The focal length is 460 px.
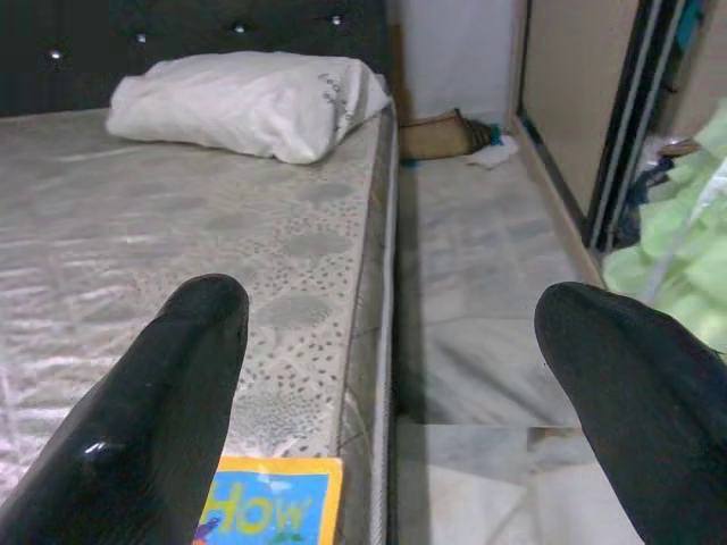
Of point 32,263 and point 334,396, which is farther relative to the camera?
point 32,263

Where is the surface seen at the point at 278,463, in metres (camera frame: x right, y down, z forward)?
(-0.072, 0.159, 0.388)

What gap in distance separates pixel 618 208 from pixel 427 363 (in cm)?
54.4

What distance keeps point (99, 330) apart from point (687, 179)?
2.899 ft

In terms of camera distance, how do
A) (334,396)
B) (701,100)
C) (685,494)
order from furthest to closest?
1. (701,100)
2. (334,396)
3. (685,494)

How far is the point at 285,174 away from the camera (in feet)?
2.92

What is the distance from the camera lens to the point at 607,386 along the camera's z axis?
0.08m

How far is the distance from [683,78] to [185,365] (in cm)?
115.9

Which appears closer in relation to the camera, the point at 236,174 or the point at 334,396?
the point at 334,396

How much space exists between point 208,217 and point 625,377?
31.45 inches

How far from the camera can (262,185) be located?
86.8 centimetres

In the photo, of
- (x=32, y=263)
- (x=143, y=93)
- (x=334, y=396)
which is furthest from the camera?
(x=143, y=93)

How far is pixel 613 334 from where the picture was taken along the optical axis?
0.08 meters

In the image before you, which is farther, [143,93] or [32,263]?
[143,93]

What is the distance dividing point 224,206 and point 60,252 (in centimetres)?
26.7

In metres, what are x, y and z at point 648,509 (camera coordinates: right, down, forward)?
(0.043, 0.036, 0.070)

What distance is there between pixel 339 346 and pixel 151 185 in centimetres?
59.3

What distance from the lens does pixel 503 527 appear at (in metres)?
0.77

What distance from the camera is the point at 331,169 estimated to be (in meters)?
0.89

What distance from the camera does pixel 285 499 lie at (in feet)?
1.20

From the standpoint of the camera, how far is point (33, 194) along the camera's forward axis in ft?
3.03

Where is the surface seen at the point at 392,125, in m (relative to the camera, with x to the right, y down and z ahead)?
(0.069, -0.371, 1.140)

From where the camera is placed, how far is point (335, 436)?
44.6 cm
